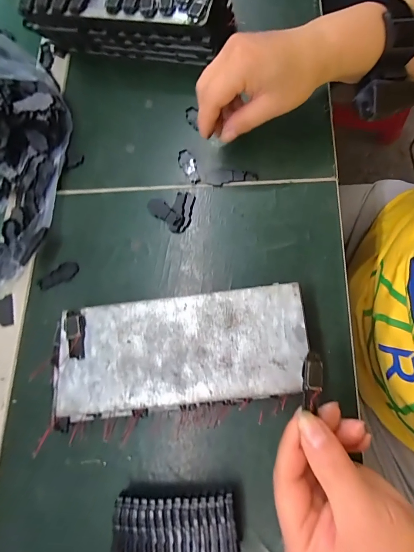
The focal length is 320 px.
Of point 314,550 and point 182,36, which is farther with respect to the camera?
point 182,36

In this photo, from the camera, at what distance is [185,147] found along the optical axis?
0.315m

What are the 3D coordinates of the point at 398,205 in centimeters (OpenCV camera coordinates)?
(27.8, -10.3, 41.1)

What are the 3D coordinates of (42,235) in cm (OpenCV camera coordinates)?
(-14.9, -4.2, 32.0)

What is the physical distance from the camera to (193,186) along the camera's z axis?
310 millimetres

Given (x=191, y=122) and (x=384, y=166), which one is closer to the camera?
(x=191, y=122)

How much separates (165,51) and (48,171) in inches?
6.96

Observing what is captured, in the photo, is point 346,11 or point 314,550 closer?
point 314,550

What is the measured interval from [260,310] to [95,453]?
0.179 m

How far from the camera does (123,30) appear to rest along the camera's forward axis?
12.05 inches

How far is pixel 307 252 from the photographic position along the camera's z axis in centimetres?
27.5

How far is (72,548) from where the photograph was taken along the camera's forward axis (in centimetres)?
28.7

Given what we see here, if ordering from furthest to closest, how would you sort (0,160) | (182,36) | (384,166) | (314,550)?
1. (384,166)
2. (0,160)
3. (182,36)
4. (314,550)

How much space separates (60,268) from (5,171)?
0.122m

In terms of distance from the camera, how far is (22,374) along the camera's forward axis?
31.7 centimetres

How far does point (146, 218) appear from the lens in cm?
31.6

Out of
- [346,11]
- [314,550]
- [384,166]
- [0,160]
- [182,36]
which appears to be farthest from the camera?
[384,166]

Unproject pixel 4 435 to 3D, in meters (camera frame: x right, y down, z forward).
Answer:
(-0.165, 0.127, 0.319)

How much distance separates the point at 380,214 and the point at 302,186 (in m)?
0.225

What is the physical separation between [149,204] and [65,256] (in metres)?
0.095

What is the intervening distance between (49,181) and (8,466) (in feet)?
0.827

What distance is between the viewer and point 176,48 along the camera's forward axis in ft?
1.015

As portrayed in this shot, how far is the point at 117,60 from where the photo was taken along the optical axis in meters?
0.352
